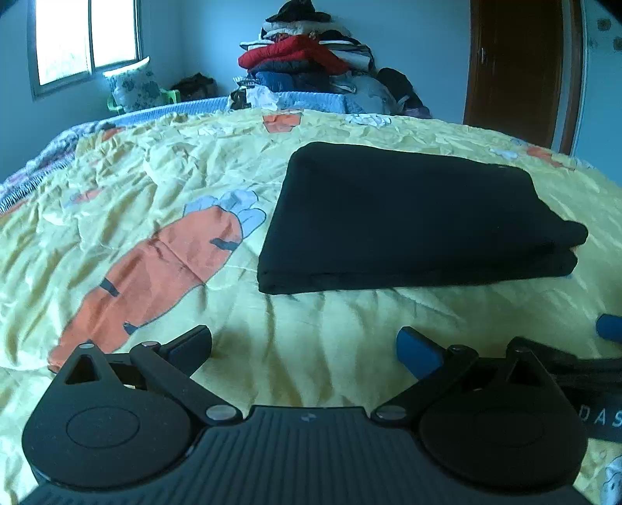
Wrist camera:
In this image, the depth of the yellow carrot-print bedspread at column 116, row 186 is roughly 0.318 m.
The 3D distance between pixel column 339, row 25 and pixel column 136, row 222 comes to 2.328 m.
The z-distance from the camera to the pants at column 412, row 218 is 0.206 m.
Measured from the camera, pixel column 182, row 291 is 0.181 m away.
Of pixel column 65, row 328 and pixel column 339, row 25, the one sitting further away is pixel column 339, row 25.
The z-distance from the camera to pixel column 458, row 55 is 1.651 m.
